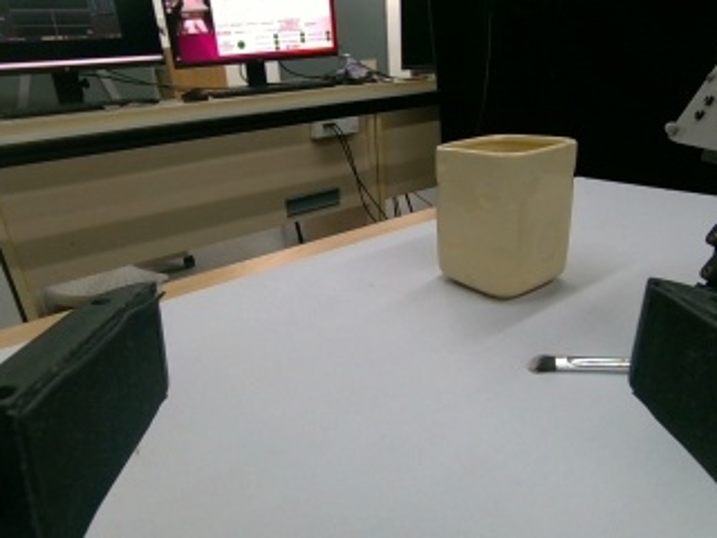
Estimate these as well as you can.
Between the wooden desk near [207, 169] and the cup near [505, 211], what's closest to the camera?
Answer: The cup
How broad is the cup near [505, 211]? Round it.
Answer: 0.10 meters
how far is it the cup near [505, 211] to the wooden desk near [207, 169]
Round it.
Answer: 1.26 meters
